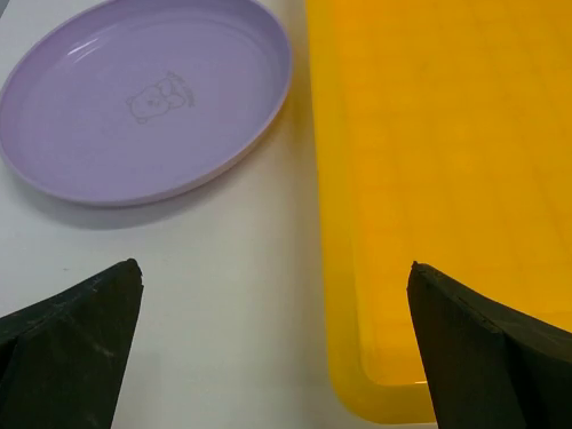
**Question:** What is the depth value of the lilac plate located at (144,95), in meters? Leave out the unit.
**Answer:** 0.330

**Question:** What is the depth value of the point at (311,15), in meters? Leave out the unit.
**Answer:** 0.261

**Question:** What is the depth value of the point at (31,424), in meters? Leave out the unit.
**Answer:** 0.087

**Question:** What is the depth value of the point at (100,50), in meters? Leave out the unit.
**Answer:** 0.367

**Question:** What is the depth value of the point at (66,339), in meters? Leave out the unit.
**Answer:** 0.101

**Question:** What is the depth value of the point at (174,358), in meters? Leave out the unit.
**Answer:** 0.220

